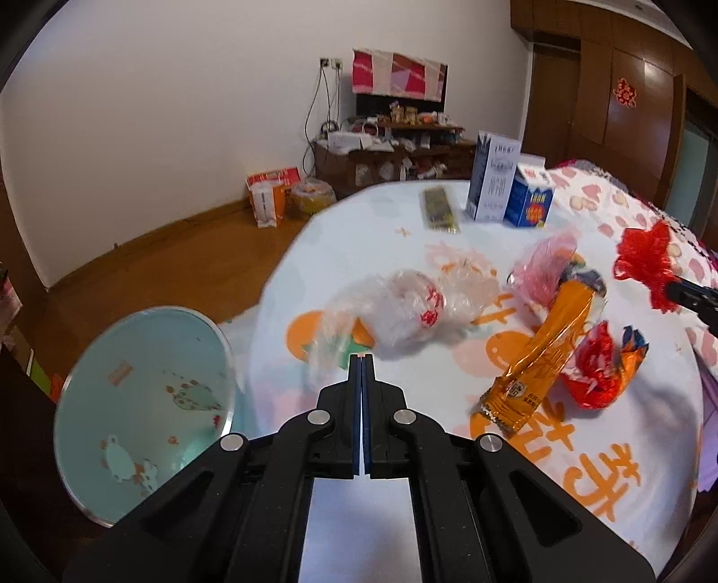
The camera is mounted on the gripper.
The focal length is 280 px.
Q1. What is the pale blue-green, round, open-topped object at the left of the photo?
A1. It is an open bin or bucket.

Q2. depth of pixel (576, 148)
Answer in millimetres.
A2. Approximately 2338 millimetres.

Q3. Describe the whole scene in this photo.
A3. A black two-fingered gripper reaches over a table with a white printed cover, on which crumpled plastic bags, shiny wrappers and boxes are scattered. A pale blue-green bin stands to the left, and a cluttered cabinet is against the white wall behind. Brown wooden doors and a patterned pink and white fabric are visible on the right.

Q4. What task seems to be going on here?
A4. The grippers seem to be clearing wrappers and plastic bags off the table, probably into the bin beside it.

